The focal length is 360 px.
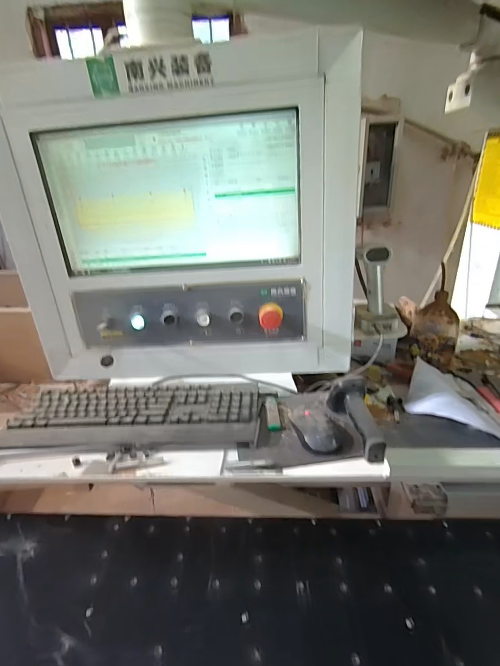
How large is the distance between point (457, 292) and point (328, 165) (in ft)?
3.842

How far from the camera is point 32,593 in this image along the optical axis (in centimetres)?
61.5

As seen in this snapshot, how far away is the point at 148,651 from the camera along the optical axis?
53.7 centimetres

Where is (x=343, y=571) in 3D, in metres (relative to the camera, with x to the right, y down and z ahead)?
(0.159, 0.405, 0.620)

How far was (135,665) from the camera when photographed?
521mm

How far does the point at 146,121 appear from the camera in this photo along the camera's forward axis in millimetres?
585

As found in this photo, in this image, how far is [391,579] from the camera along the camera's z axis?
604mm

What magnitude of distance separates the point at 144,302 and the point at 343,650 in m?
0.641

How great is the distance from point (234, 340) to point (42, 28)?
245.5 centimetres

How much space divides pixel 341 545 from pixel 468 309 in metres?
1.113

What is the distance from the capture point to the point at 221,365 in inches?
29.68

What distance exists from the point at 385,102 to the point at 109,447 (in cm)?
247.3

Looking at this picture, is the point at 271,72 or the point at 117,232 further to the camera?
the point at 117,232

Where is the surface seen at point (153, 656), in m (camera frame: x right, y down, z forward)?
(-0.141, 0.471, 0.530)

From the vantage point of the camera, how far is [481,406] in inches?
30.63

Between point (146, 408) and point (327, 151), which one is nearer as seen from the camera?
point (327, 151)

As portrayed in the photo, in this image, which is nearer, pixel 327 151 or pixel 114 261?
pixel 327 151

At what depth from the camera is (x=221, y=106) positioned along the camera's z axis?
22.57 inches

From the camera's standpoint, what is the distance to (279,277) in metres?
0.675

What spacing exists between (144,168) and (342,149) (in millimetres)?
327

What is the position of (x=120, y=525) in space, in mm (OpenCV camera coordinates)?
(-257, 382, 723)
